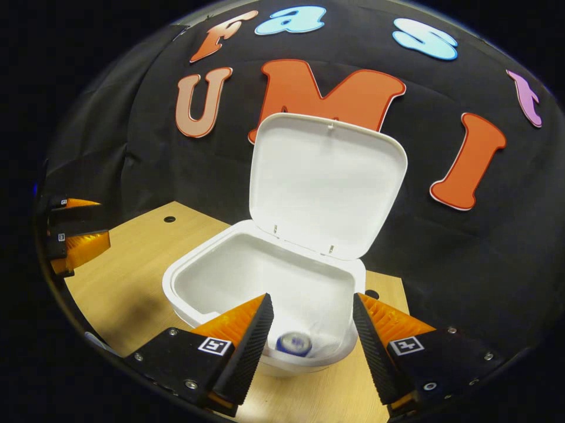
- Is it the point at column 405, row 301 or the bin near column 192, row 282 that's closer to the camera?
Options: the point at column 405, row 301 | the bin near column 192, row 282
- the bin near column 192, row 282
- Tell me which of the point at column 254, row 104 and the point at column 297, row 239 is more distant from the lens.
Options: the point at column 254, row 104 | the point at column 297, row 239
- the point at column 254, row 104
- The bin near column 192, row 282 from the point at column 405, row 301, distance?
Options: 53.6 in | 115.4 in | 24.9 in
- 24.9 in
- Next: the point at column 438, row 131 or the point at column 424, row 180, which is closer to the camera?
Options: the point at column 438, row 131 | the point at column 424, row 180
- the point at column 438, row 131
- I need the actual distance from the point at column 424, row 180 to the point at column 398, row 109, not the on-screen one.
Options: 5.1 in | 7.9 in | 12.2 in
- 7.9 in
- what is distance of the point at column 444, row 155 to the camera
Options: 6.3 in | 11.6 in | 3.4 in | 21.3 in
- 11.6 in
- Say the depth of the point at column 398, row 109.
Options: 11.5 in | 6.7 in
- 11.5 in
